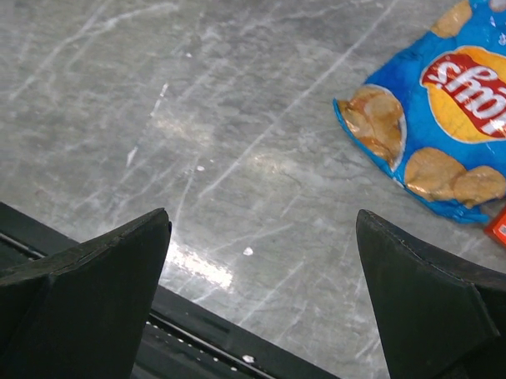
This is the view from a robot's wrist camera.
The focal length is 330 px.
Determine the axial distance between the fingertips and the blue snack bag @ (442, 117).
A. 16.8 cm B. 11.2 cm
A.
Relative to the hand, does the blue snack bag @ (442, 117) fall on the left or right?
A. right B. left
A.
